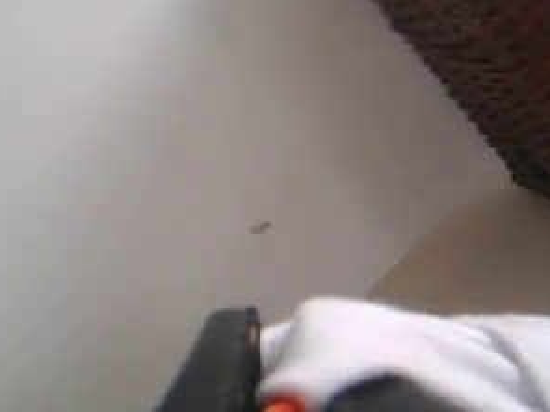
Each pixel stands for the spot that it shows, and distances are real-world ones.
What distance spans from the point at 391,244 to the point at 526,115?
242mm

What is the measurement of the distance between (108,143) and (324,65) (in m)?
0.19

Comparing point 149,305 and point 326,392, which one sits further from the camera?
point 149,305

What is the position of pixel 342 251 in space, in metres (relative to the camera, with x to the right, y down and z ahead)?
(0.060, 0.040, 0.821)

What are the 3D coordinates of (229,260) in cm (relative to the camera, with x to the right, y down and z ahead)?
(-3.9, 4.6, 78.4)

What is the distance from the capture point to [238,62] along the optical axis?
2.442 ft

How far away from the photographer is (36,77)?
0.69 m

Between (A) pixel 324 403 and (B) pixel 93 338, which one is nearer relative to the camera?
(A) pixel 324 403

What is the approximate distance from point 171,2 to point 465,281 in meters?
0.33

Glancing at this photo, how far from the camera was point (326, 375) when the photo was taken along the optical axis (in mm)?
97

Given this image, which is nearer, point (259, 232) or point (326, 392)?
point (326, 392)

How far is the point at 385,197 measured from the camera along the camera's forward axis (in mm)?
822

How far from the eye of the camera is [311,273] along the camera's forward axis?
0.81 meters

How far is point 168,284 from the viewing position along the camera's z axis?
0.77 m

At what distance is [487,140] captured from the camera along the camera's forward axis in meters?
0.79

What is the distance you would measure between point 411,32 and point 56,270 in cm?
33.9

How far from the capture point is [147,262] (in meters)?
0.76

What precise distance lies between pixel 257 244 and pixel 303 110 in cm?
12.2

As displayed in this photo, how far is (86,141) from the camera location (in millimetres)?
717

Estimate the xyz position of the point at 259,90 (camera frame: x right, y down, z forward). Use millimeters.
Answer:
(-13, -97, 756)

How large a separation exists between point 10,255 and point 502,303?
38.5cm
